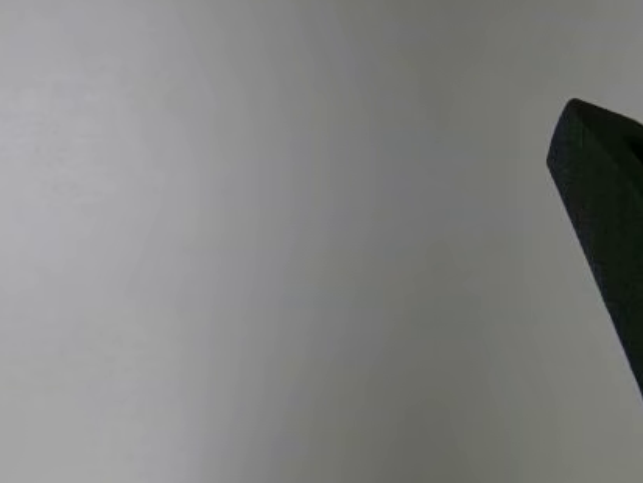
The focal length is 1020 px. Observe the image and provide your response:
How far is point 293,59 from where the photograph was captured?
0.929ft

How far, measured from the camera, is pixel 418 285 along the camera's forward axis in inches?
12.27

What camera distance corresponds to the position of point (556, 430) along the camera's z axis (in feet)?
1.100

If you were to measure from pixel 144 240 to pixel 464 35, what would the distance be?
10.6cm

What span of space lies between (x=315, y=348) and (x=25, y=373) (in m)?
0.088

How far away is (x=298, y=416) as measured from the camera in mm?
321

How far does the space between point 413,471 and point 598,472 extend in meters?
0.057

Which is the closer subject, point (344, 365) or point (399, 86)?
point (399, 86)

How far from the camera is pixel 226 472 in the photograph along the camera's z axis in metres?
0.324

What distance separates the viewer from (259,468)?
32.5cm

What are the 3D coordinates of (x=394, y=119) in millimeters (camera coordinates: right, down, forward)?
(19, -34, 293)

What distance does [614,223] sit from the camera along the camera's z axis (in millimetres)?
123

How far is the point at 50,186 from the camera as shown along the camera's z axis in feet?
0.929

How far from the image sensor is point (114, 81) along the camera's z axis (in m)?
0.276

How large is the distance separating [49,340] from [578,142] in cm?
20.5

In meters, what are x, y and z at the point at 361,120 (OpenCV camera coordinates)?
(0.010, -0.034, 0.292)

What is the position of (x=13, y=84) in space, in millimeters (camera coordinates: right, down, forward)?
(-86, -44, 272)

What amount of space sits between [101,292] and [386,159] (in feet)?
0.297

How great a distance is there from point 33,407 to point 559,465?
163 millimetres
